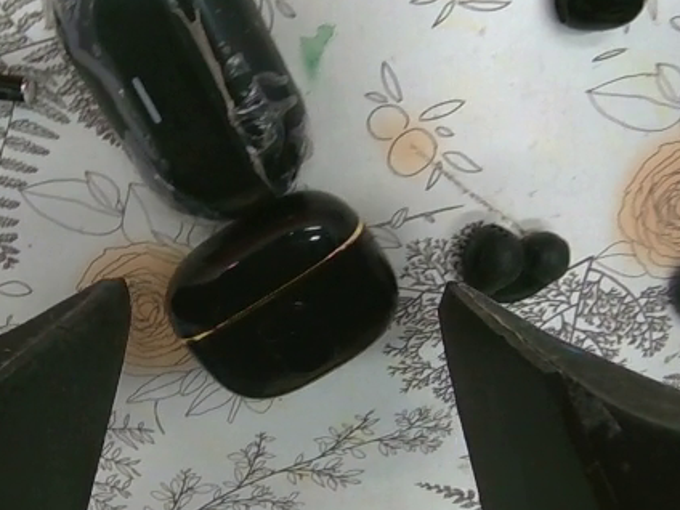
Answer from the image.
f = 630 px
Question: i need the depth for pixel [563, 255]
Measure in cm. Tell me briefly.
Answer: The camera is 16.3cm from pixel [563, 255].

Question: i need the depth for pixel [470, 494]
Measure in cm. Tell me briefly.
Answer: The camera is 20.7cm from pixel [470, 494].

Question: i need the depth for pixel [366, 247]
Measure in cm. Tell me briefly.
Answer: The camera is 14.6cm from pixel [366, 247].

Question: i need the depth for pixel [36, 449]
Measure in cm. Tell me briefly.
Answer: The camera is 9.7cm from pixel [36, 449].

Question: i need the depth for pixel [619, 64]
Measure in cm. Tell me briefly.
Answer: The camera is 15.5cm from pixel [619, 64].

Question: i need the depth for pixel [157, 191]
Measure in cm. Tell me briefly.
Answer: The camera is 13.4cm from pixel [157, 191].

